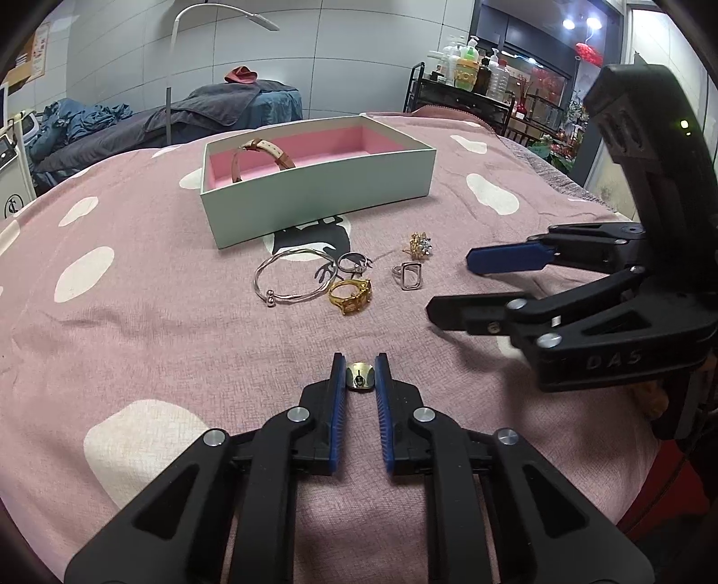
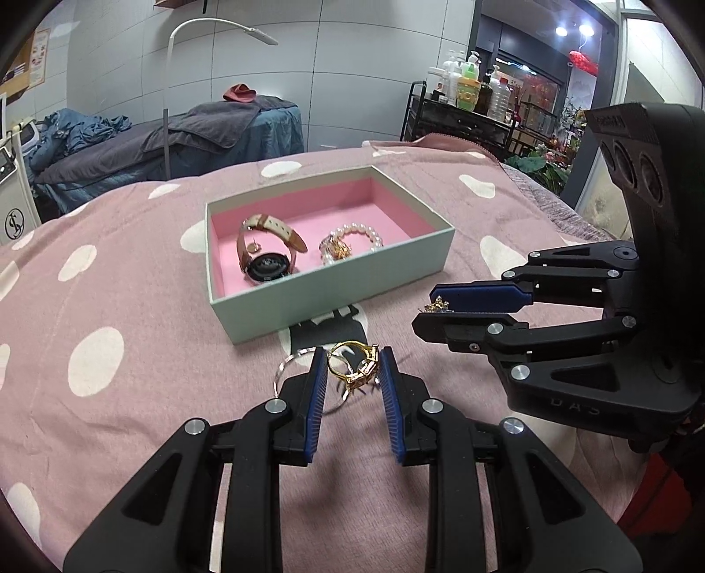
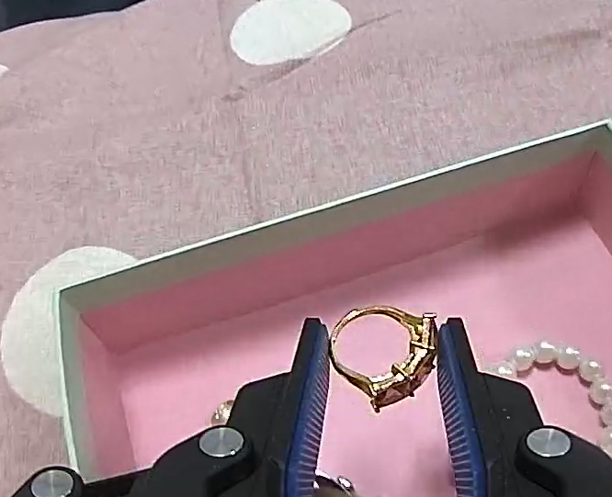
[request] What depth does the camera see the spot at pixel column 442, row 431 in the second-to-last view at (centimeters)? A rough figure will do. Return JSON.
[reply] {"answer_cm": 7}
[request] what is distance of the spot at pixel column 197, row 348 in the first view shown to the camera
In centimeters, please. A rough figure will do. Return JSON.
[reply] {"answer_cm": 12}
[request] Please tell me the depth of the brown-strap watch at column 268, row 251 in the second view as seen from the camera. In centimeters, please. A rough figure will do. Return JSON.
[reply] {"answer_cm": 26}
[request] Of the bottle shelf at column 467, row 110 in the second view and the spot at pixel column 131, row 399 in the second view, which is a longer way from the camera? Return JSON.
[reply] {"answer": "bottle shelf at column 467, row 110 in the second view"}
